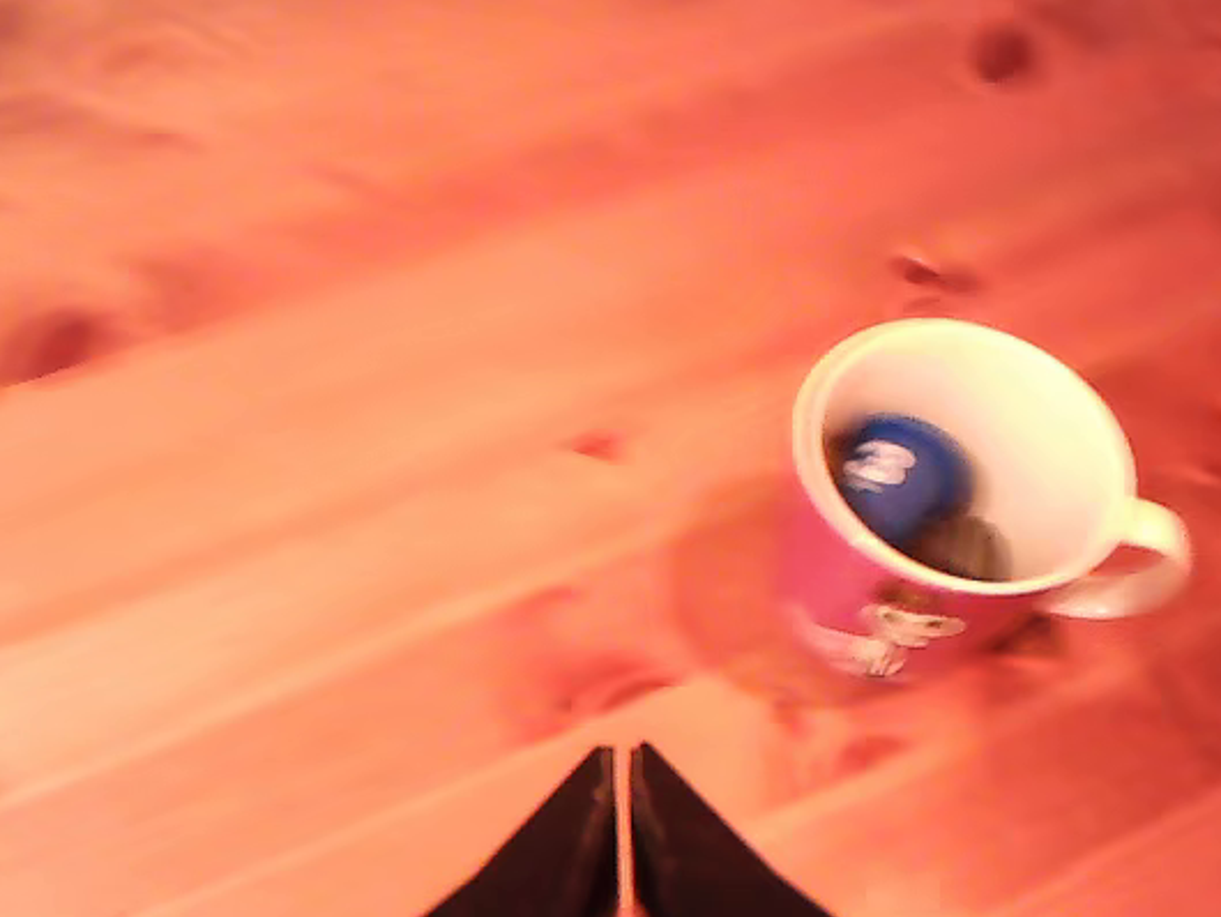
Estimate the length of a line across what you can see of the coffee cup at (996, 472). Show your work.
Physical span ≈ 8.6 cm
Opposite edges: (794, 531), (1124, 436)
Span in the image = √((1124 - 794)² + (531 - 436)²) = 343 px
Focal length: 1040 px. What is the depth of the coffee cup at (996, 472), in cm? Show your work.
Distance from the camera = focal length × physical span / span in the image = 1040 × 8.6 / 343 = 26.1 cm
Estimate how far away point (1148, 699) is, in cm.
32.3
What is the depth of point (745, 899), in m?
0.088
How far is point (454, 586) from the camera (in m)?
0.333
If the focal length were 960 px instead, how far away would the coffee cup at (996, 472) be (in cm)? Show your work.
Distance from the camera = focal length × physical span / span in the image = 960 × 8.6 / 343 = 24.1 cm
